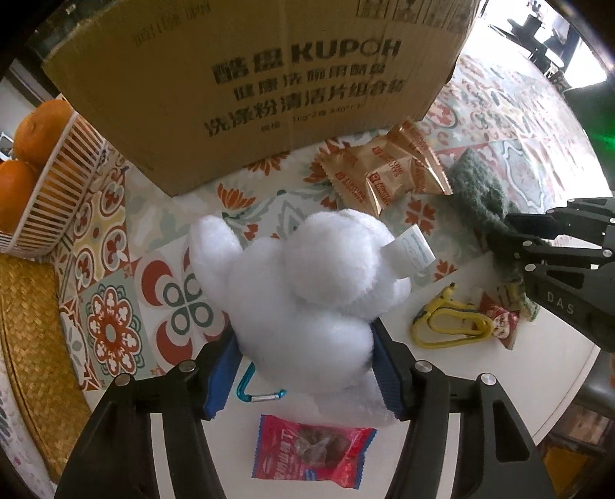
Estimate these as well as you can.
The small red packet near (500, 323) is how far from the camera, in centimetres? 13.0 centimetres
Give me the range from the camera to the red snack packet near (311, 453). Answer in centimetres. 11.7 centimetres
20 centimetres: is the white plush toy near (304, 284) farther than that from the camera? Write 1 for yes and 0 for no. 0
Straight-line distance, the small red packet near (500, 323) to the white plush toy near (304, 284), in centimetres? 16.0 centimetres
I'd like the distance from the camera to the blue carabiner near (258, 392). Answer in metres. 0.144 metres
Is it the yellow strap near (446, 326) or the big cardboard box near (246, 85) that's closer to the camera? the big cardboard box
